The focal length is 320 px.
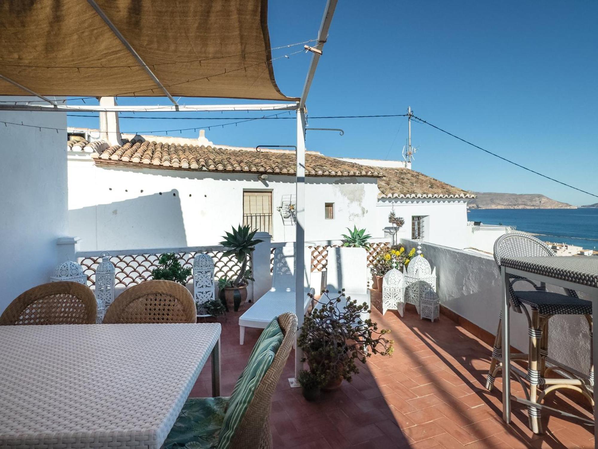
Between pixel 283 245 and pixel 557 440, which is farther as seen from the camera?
pixel 283 245

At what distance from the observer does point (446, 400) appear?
99.1 inches

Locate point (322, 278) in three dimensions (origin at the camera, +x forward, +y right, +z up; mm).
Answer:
(4664, 342, -791)

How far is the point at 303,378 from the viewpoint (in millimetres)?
2512

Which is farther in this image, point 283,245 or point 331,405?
point 283,245

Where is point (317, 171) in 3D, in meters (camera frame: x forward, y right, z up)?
(9.45, 0.56, 1.55)

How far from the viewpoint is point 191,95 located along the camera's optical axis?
9.41ft

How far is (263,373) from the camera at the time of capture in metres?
1.02

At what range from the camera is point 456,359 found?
3229mm

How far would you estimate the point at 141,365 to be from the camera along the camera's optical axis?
1312 millimetres

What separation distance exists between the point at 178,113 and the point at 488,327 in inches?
160

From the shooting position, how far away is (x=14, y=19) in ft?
5.31

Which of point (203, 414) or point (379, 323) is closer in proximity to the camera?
point (203, 414)

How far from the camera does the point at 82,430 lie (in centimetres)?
90

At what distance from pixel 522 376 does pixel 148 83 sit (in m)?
3.54

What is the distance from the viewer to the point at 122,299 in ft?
6.49

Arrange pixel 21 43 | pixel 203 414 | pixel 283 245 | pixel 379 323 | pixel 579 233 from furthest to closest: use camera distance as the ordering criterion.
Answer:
pixel 579 233
pixel 283 245
pixel 379 323
pixel 21 43
pixel 203 414

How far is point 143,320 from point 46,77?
199cm

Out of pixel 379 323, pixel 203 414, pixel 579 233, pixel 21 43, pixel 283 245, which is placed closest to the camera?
pixel 203 414

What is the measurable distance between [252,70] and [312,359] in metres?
2.19

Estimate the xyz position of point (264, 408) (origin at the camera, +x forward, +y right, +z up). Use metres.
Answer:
(0.98, -0.11, -0.56)

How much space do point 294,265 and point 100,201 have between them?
5.23 m

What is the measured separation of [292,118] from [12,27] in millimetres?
1911
